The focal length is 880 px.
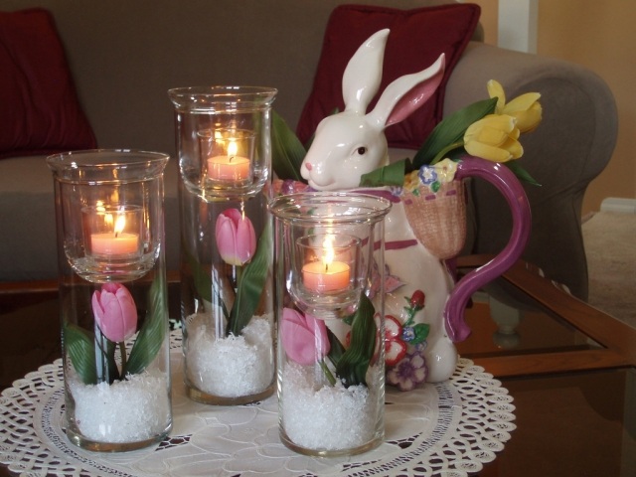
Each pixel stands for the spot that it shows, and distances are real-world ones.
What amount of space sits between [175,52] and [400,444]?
74.7 inches

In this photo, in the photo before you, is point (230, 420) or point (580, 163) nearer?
point (230, 420)

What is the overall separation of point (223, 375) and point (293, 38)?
180cm

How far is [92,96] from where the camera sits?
94.9 inches

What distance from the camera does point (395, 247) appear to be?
2.67 feet

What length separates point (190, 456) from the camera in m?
0.69

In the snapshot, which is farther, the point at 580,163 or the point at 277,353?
the point at 580,163

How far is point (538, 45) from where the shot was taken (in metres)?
3.46

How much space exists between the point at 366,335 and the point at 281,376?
0.07 metres

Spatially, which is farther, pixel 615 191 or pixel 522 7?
pixel 615 191

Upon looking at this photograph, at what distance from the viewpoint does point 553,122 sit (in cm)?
190

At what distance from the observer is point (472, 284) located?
0.81 meters

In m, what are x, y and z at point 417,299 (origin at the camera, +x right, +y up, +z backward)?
(0.09, -0.06, -0.81)

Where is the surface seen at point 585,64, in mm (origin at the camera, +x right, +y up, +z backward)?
(1067, 695, -3510)

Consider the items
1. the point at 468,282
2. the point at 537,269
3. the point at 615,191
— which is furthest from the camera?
the point at 615,191

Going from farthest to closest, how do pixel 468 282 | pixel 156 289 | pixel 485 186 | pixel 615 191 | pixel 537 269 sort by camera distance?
pixel 615 191, pixel 485 186, pixel 537 269, pixel 468 282, pixel 156 289

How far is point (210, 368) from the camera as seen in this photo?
30.2 inches

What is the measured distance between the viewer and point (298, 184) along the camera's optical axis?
0.85 meters

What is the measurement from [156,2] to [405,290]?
1856 mm

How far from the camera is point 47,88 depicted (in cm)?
229

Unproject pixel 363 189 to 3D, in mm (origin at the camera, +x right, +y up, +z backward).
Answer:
(41, 45, -803)

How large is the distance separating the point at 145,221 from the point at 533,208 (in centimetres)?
145

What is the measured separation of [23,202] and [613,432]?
1430mm
